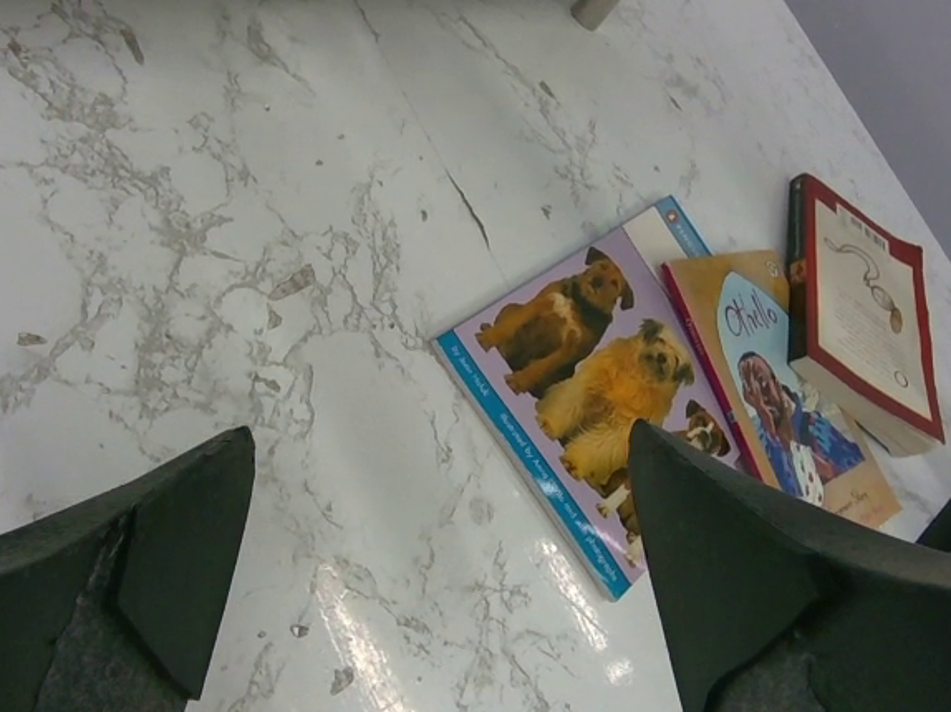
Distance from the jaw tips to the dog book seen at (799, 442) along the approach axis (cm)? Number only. 13.7
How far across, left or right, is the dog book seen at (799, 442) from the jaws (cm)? right by 22.3
